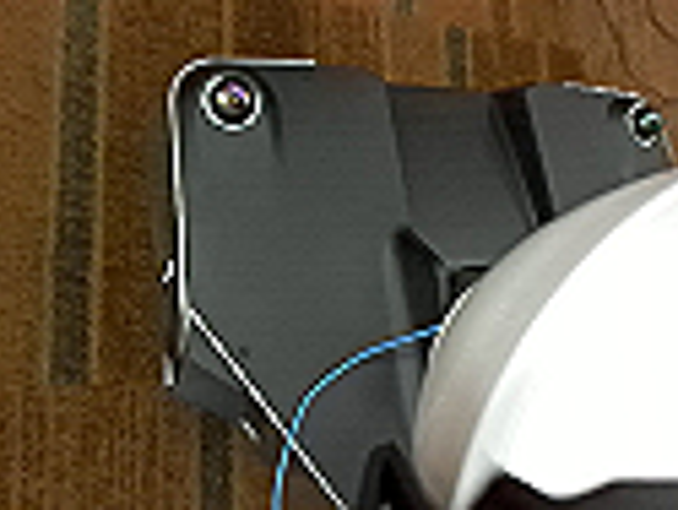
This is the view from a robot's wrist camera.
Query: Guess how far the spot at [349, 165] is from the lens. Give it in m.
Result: 0.489 meters
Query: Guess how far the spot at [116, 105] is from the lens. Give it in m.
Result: 0.699 meters
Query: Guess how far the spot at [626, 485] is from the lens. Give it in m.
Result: 0.105 meters
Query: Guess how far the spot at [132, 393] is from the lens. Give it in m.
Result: 0.665 meters
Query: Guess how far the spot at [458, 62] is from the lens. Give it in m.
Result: 0.922 meters
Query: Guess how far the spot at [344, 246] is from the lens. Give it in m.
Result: 0.466 meters
